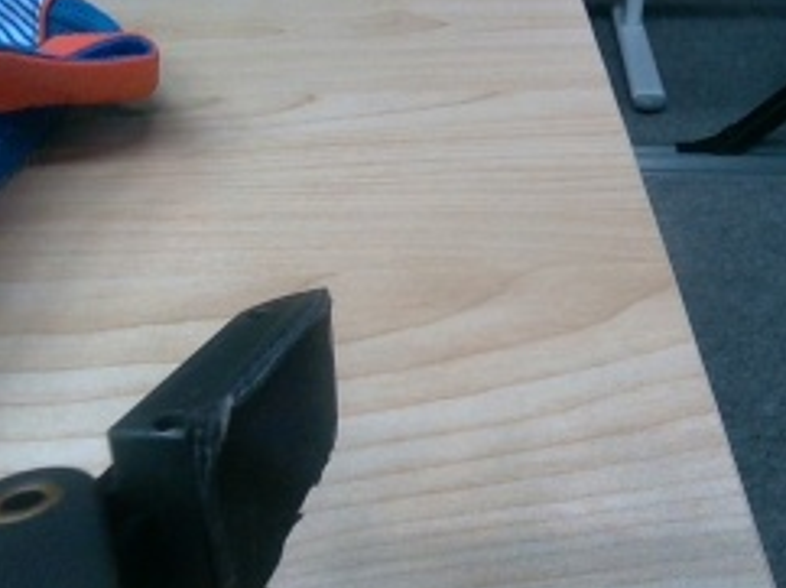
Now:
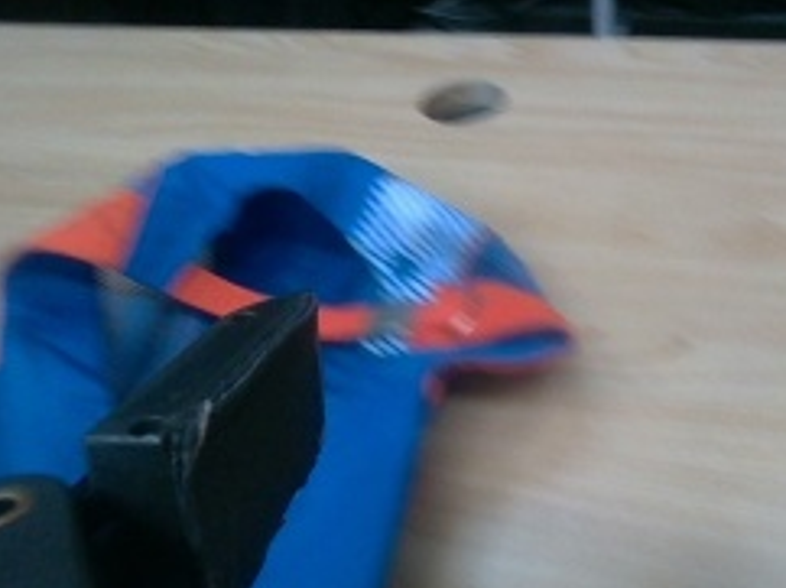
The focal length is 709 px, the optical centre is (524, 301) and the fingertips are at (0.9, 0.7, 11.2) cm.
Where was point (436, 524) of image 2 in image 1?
[6, 269]
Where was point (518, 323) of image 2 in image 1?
[88, 42]
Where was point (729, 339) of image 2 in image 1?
[360, 90]
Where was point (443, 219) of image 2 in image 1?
out of view
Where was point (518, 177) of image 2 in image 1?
out of view
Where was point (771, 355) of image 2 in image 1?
[403, 97]
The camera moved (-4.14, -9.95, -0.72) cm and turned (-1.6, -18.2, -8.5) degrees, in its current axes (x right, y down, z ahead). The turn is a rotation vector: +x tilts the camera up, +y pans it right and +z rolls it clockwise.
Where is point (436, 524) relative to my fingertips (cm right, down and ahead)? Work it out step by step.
Match in image 1: (6, 269)
Lens distortion: small
With the camera's turn undone = (6, 269) rotated by (1.6, 18.2, 8.5) degrees = (302, 205)
Shift in y = 205 - 524 = -319 px
Pixels from centre = 205 - 301 = -96 px
Depth = (focal length * move down - pixels from centre * move ahead) / shift = (709 * (-9.95) - (-96) * (-0.72)) / (-319) = (-7054.55 - 69.12) / (-319) = -7123.67 / (-319) = 22.3 cm
Right of the camera = (x - centre x) * depth / focal length = (436 - 524) * 22.3 / 709 = -2.8 cm
Down from the camera = (y - centre y) * depth / focal length = (524 - 301) * 22.3 / 709 = 7.0 cm
From the fingertips = (right, down, depth) - fingertips = (-2.8, 7.0, 22.3) - (0.9, 0.7, 11.2) = (-3.7, 6.3, 11.1) cm
Between the fingers? no
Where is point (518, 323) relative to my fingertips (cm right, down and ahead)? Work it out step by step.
Match in image 1: (88, 42)
Lens distortion: small
With the camera's turn undone = (88, 42) rotated by (1.6, 18.2, 8.5) degrees = (389, 12)
Shift in y = 12 - 323 = -311 px
Pixels from centre = 12 - 301 = -289 px
Depth = (focal length * move down - pixels from centre * move ahead) / shift = (709 * (-9.95) - (-289) * (-0.72)) / (-311) = (-7054.55 - 208.08) / (-311) = -7262.63 / (-311) = 23.4 cm
Right of the camera = (x - centre x) * depth / focal length = (518 - 524) * 23.4 / 709 = -0.2 cm
Down from the camera = (y - centre y) * depth / focal length = (323 - 301) * 23.4 / 709 = 0.7 cm
From the fingertips = (right, down, depth) - fingertips = (-0.2, 0.7, 23.4) - (0.9, 0.7, 11.2) = (-1.1, 0.0, 12.2) cm
Between the fingers? no
